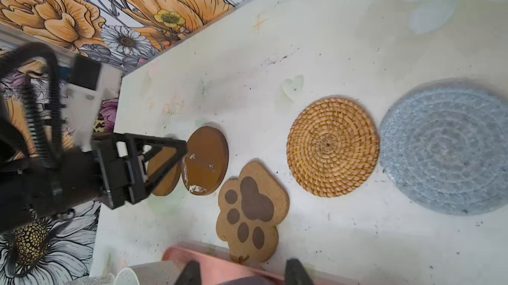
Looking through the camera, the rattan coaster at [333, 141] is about 28.7 cm away.
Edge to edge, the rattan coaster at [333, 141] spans 10.5 cm.
